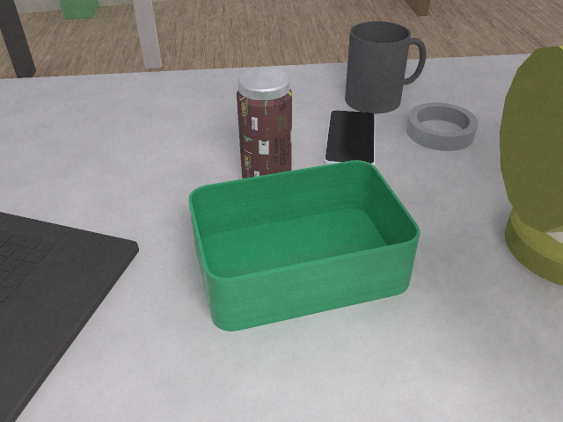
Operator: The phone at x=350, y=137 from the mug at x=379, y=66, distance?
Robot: approximately 12.0 cm
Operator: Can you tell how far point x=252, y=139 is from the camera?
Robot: approximately 64.9 cm
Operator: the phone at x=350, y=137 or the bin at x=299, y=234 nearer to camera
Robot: the bin
